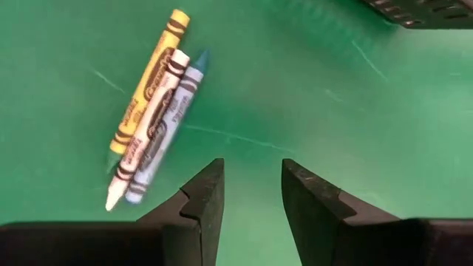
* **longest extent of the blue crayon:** 9.1 cm
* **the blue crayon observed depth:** 12.6 cm
